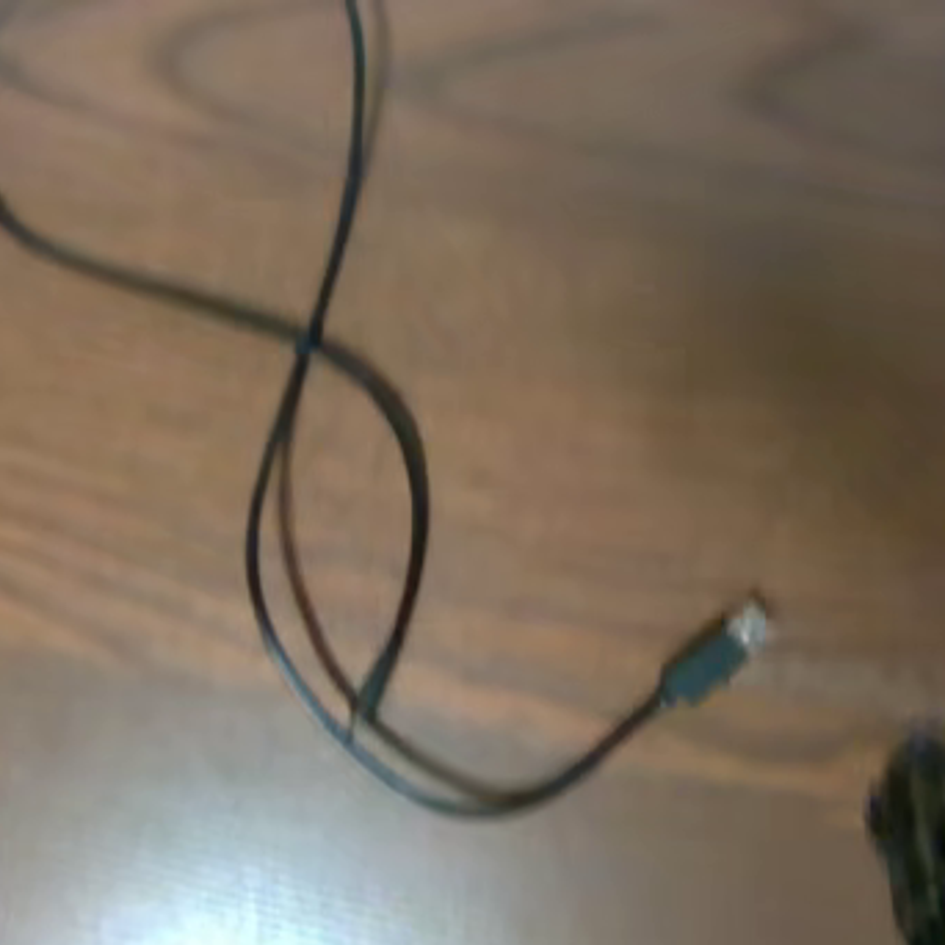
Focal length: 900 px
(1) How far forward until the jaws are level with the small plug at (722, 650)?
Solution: roughly 0.181 m
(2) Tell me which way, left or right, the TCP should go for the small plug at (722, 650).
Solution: right
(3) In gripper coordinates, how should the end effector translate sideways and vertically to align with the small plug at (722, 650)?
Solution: 0.106 m to the right / 0.102 m down
